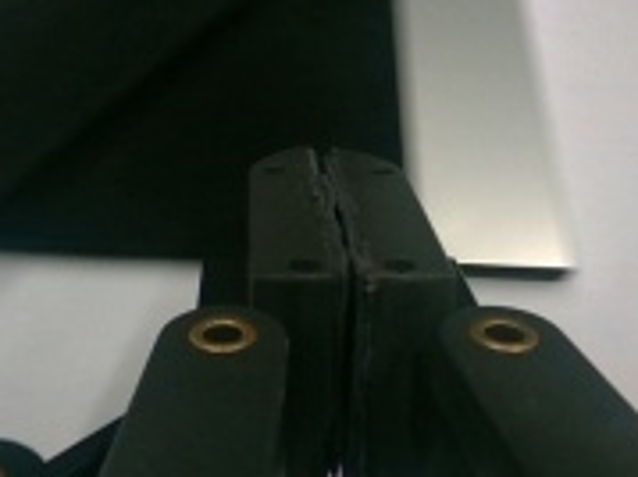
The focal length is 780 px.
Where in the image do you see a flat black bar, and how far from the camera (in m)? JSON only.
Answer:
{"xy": [33, 37], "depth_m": 0.156}

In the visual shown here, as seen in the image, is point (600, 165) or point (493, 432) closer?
point (493, 432)

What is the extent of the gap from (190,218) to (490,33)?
85 millimetres

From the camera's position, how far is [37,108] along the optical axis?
14.7 centimetres

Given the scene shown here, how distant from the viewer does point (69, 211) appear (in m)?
0.144

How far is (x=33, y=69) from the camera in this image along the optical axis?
15.1cm

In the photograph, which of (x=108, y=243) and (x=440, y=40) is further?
(x=440, y=40)

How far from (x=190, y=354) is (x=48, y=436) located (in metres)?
0.068

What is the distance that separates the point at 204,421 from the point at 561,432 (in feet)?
0.095

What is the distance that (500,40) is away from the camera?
0.598ft

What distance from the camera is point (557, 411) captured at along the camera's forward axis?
0.217 ft

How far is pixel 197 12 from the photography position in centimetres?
16.7

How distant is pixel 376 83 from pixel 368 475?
4.07 inches

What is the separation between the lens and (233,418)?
0.063 m

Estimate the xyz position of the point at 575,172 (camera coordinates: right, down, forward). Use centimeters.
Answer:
(5.3, -1.4, 16.5)

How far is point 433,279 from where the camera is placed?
81 millimetres

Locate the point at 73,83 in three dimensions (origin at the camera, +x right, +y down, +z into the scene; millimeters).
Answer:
(-49, -31, 151)

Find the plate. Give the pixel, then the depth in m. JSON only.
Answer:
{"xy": [461, 51], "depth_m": 0.179}
